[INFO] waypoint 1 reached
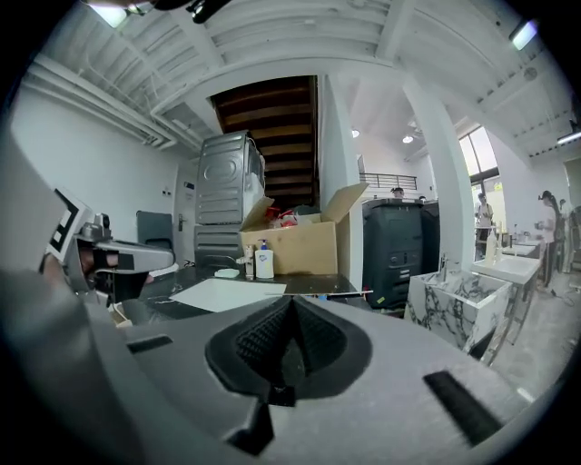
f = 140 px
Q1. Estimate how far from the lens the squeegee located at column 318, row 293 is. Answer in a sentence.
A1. I'd say 1.6 feet.

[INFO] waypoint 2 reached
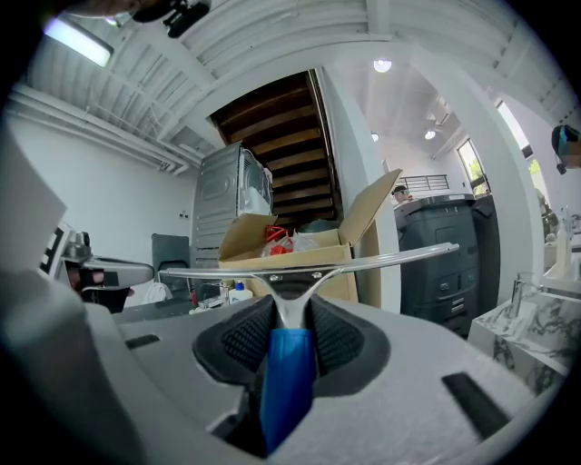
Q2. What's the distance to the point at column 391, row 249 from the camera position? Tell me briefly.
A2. 1.7 feet from the camera.

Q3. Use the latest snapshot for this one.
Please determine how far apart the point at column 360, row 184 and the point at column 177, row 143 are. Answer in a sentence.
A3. That's roughly 8.2 feet.

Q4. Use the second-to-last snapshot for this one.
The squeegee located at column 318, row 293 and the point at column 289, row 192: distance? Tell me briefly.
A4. Approximately 7.6 feet.

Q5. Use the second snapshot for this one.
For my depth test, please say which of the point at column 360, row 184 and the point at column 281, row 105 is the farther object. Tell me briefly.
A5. Probably the point at column 281, row 105.

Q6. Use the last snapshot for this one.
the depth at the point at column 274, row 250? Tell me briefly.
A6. Maybe 1.7 feet.

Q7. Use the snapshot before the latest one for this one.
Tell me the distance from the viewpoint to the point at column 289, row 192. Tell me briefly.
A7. 8.5 feet, roughly.

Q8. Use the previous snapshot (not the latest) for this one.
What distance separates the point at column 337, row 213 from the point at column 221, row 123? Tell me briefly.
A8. Around 6.4 feet.

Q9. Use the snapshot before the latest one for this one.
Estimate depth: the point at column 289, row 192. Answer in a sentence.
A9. I'd say 8.5 feet.

